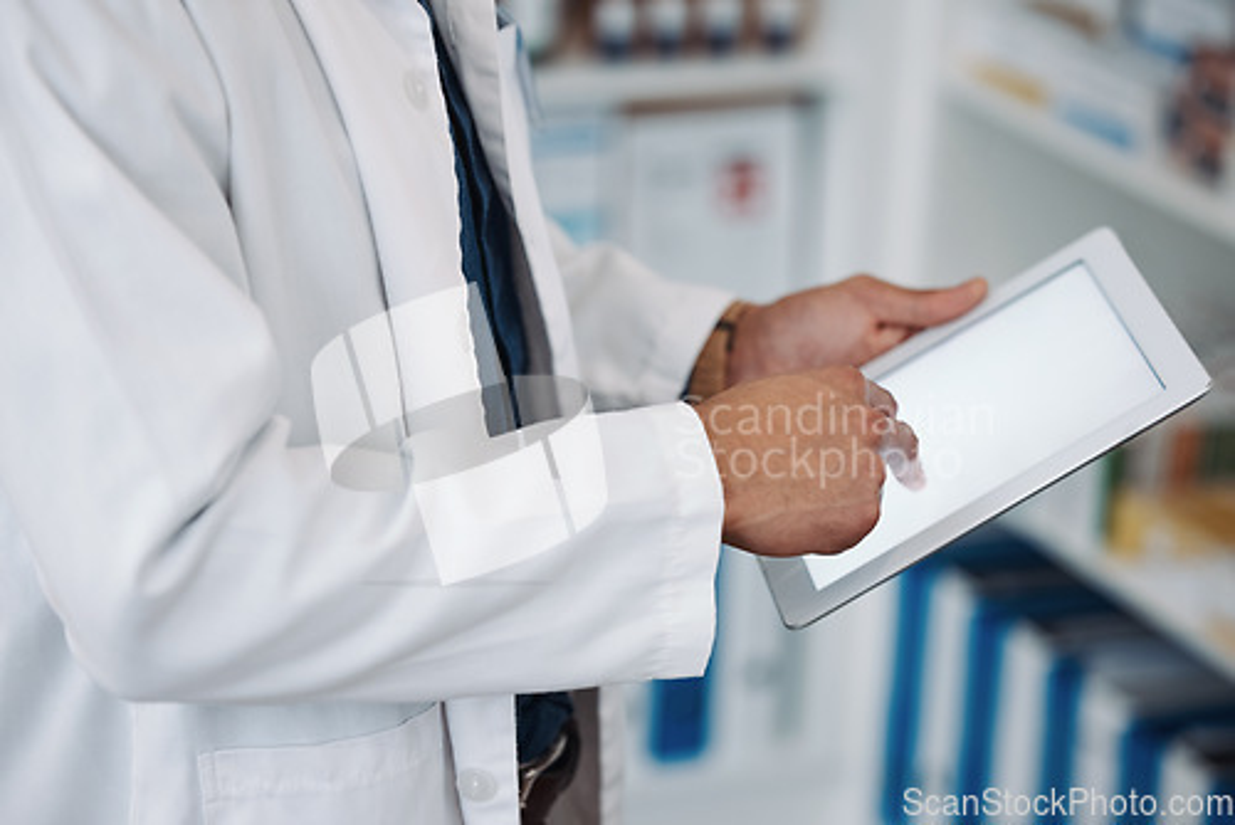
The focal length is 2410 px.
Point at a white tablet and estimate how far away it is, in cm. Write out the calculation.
Position in the image: (1011, 408)
Edge pixels: (779, 606), (1149, 290)
Span in pixels = sqrt((1149 - 779)^2 + (606 - 290)^2) = 487 px
Physical span ≈ 24.0 cm
Depth = focal length * physical span / span in pixels = 2410 * 24.0 / 487 = 118.8 cm
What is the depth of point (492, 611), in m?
1.045
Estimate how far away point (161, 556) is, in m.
0.982
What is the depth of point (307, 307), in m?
1.084
